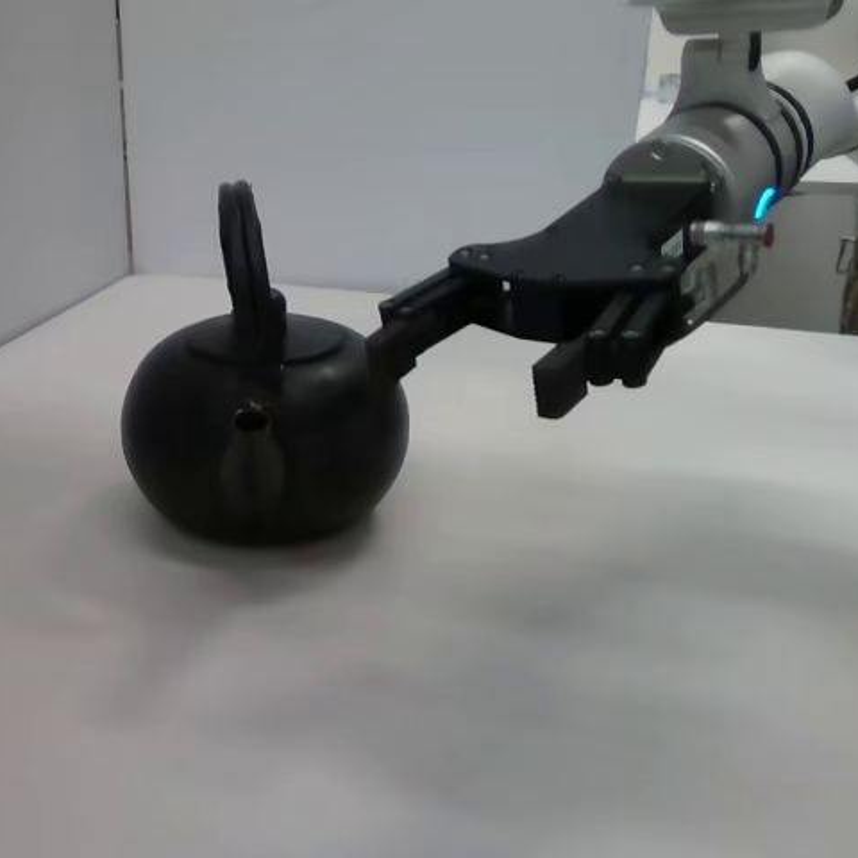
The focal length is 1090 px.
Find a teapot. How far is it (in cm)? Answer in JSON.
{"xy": [267, 429], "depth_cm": 40.3}
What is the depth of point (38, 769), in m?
0.357
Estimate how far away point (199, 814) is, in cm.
33.8
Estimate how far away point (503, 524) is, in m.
0.514
